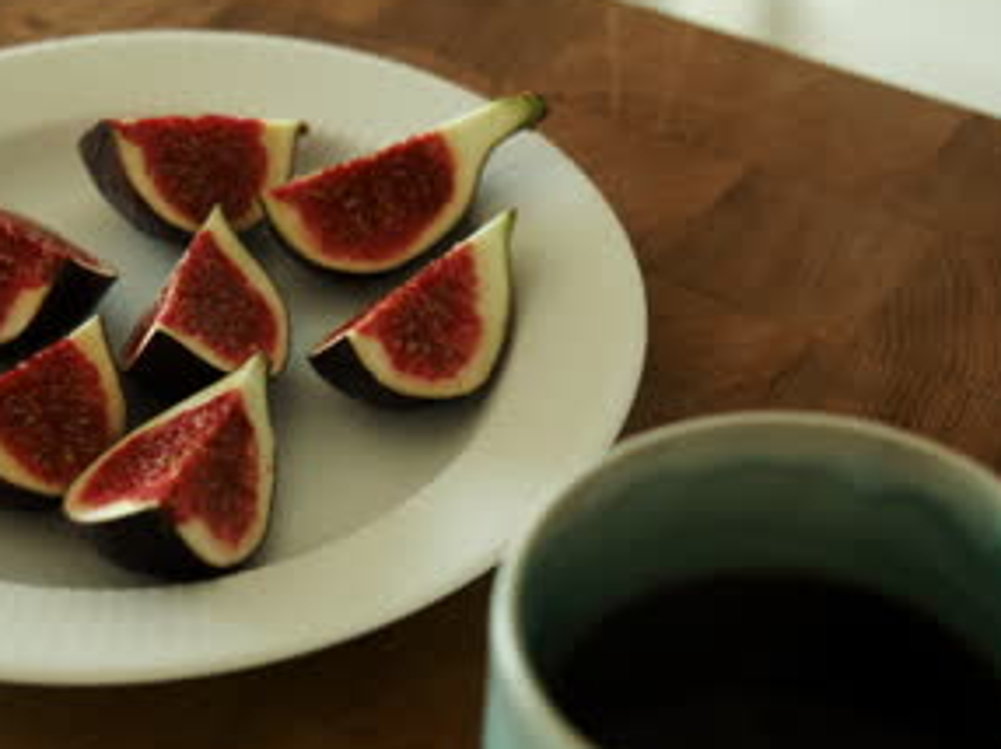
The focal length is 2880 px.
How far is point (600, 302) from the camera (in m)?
0.56
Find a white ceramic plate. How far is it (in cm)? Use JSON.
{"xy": [26, 565], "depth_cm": 53.4}
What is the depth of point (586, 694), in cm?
41.0
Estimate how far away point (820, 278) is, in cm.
59.6
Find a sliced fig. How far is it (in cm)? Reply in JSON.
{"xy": [393, 194], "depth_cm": 60.5}
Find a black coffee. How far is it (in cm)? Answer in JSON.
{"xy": [792, 698], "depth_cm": 41.2}
